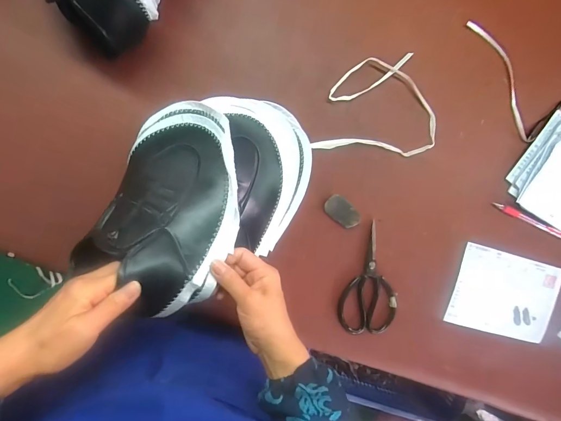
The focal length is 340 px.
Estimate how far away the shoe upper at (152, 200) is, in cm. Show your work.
Endpoints: (216, 110), (119, 286)
Actual span: about 25.7 cm
Apparent span = sqrt((216 - 119)^2 + (286 - 110)^2) = 201 px
Distance from the camera = focal length * actual span / apparent span = 340 * 25.7 / 201 = 43.5 cm
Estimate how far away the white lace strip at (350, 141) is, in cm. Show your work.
Endpoints: (311, 143), (435, 142)
Actual span: about 20.1 cm
Apparent span = sqrt((435 - 311)^2 + (143 - 142)^2) = 124 px
Distance from the camera = focal length * actual span / apparent span = 340 * 20.1 / 124 = 55.1 cm
